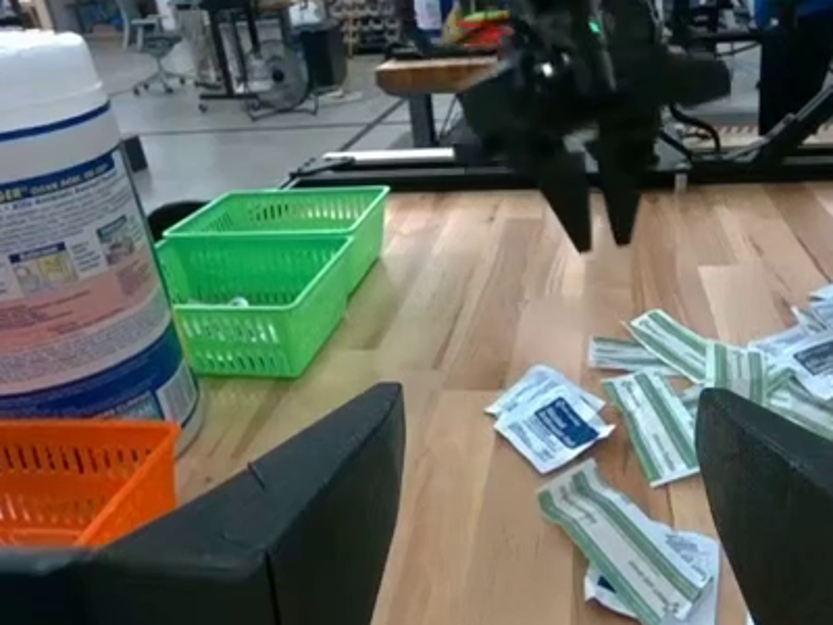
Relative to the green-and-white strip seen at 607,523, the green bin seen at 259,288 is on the left in the image.
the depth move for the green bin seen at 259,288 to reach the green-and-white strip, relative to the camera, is closer
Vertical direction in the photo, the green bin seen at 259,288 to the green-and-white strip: down.
